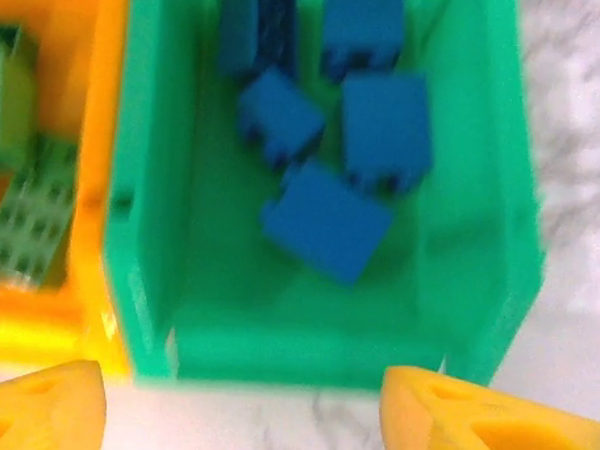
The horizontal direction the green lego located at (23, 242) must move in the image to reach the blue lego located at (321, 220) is right.
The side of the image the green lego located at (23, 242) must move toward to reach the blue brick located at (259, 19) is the right.
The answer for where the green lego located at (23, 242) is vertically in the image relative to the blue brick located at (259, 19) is down.
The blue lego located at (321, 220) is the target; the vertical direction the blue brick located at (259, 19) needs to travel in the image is down.
